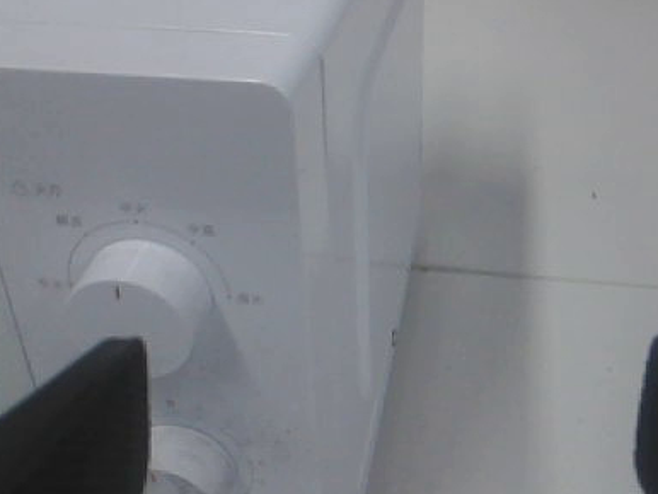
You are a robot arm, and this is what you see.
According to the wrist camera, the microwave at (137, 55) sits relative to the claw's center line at 2 cm up.
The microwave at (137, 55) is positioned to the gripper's left.
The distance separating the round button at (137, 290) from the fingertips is 13 cm.
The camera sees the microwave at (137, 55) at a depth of 22 cm.
